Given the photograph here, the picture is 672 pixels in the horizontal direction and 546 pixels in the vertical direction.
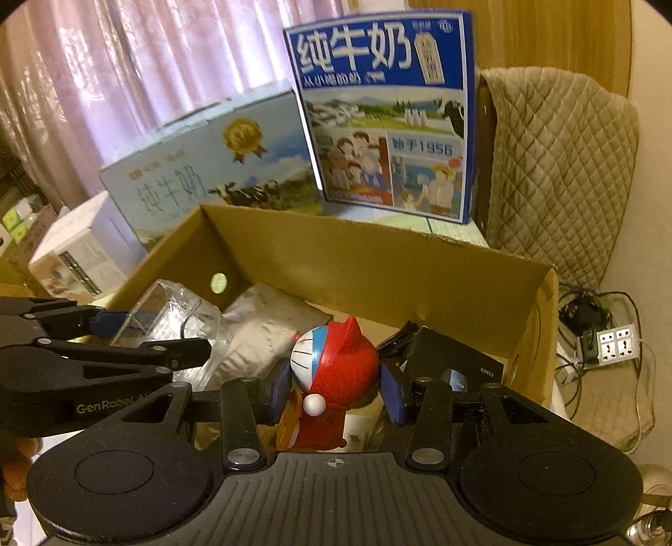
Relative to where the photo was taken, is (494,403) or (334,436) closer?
(494,403)

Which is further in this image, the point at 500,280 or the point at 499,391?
the point at 500,280

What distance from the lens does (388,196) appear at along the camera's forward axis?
42.7 cm

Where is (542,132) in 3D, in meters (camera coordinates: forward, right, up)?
(0.383, 0.337, 0.259)

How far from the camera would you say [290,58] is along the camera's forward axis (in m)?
0.319

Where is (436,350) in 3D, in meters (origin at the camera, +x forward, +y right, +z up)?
(0.225, 0.075, -0.044)

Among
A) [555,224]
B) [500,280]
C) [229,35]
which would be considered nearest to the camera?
[500,280]

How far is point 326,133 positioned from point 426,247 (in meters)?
0.267

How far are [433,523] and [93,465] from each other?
65 millimetres

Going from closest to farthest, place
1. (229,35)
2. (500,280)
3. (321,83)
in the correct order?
(500,280)
(321,83)
(229,35)

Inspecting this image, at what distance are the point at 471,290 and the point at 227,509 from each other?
0.224 metres

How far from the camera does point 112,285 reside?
0.442 m

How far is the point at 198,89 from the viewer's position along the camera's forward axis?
98.4 centimetres

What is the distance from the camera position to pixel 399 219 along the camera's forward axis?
42.9cm

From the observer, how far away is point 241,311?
302mm

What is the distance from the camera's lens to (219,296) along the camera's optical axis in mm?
366

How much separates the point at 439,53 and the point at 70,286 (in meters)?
0.643

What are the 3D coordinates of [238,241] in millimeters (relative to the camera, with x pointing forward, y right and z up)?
(328, -106, 54)

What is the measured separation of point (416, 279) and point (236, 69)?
1194mm

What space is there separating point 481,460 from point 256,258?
31.6cm

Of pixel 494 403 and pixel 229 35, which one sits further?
pixel 229 35

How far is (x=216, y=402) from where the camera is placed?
0.084 meters

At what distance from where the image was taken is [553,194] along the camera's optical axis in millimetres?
460
